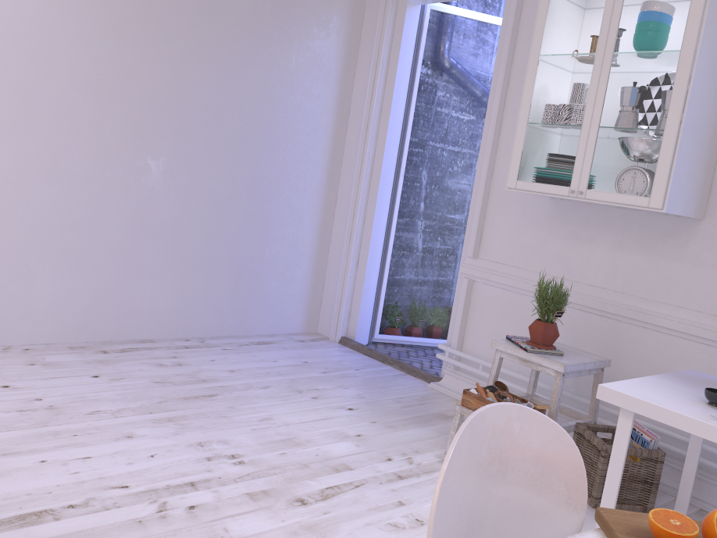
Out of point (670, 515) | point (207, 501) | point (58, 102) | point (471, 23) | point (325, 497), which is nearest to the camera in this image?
point (670, 515)

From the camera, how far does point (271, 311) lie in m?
4.86

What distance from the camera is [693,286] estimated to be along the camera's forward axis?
3113 mm

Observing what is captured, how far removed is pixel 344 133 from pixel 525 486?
13.1 feet

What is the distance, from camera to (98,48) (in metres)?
3.77

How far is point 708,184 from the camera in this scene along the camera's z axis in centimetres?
305

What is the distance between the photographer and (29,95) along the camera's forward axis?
3599 mm

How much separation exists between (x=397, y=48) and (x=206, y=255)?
1881mm

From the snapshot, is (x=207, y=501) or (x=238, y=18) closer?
(x=207, y=501)

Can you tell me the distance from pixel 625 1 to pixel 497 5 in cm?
261

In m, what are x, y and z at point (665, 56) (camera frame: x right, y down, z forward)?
(1.27, -0.87, 2.83)

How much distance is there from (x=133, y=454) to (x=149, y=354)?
136 centimetres

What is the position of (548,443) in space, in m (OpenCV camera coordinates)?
(0.35, 0.32, 1.26)

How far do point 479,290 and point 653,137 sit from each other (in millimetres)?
1441

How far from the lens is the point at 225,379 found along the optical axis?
12.4ft

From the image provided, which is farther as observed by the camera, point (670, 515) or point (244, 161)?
point (244, 161)

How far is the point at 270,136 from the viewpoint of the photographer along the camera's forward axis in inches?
180

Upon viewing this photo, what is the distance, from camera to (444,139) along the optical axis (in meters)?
4.95

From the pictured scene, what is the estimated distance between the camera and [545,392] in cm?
368

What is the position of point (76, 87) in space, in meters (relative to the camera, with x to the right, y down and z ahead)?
(-1.51, -0.97, 3.74)

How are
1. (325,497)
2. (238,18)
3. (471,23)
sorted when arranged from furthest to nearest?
(471,23) > (238,18) > (325,497)

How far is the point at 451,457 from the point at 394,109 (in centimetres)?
392
